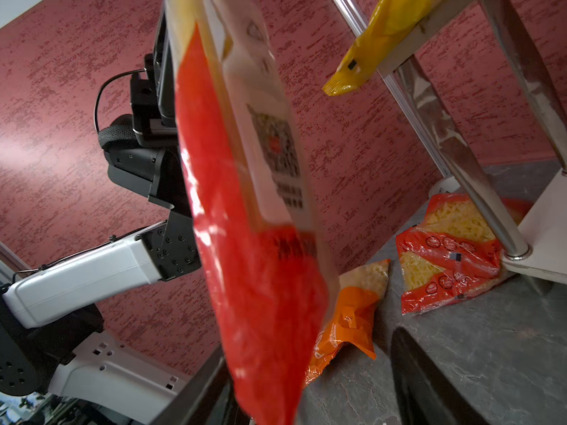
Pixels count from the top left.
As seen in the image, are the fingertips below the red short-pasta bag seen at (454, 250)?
yes
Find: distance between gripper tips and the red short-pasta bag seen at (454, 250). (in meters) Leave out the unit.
0.331
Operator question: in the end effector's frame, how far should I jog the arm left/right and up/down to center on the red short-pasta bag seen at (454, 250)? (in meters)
right: 0.209 and down: 0.126
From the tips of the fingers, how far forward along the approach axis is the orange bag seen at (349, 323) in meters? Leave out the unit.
0.224
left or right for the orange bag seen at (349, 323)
right
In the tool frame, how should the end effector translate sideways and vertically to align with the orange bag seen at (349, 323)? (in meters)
right: 0.064 and down: 0.269
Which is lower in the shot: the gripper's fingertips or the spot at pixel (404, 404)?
the spot at pixel (404, 404)
